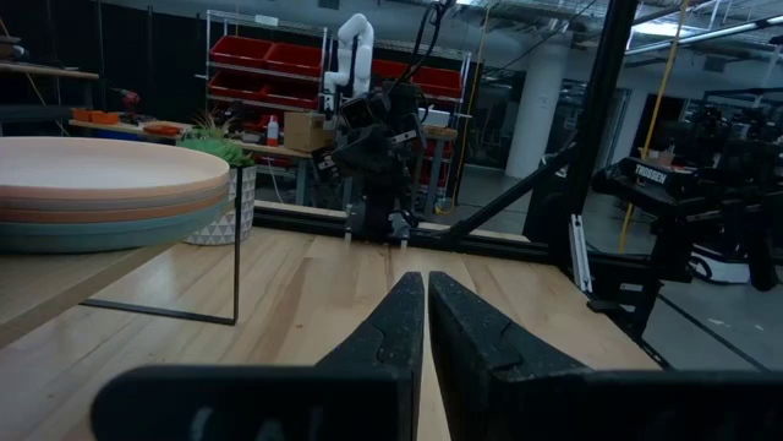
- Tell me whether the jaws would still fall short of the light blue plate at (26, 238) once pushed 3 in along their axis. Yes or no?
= Yes
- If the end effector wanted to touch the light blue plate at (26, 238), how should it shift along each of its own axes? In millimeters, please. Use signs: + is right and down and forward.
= -216, 26, 106
